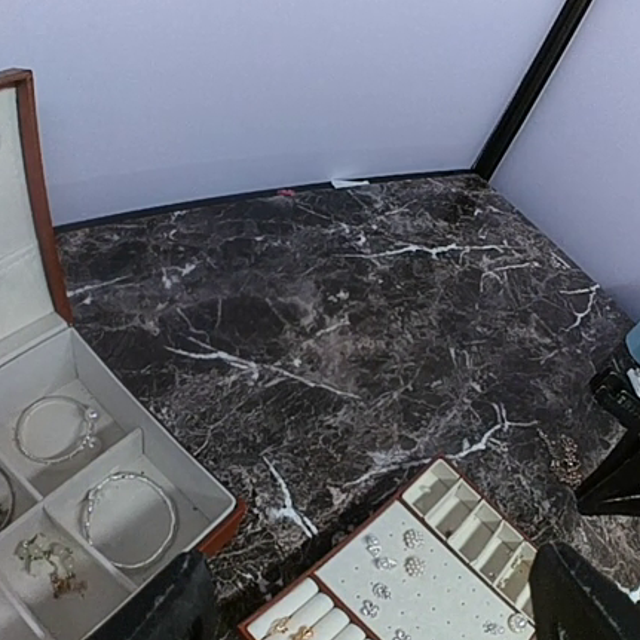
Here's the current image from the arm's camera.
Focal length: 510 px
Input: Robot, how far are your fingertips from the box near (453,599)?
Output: 269 millimeters
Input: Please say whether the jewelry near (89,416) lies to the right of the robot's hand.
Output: no
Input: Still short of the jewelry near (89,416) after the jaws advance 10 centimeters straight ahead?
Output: yes
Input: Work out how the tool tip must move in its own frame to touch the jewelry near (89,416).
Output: 197 millimeters left, 113 millimeters down and 198 millimeters forward
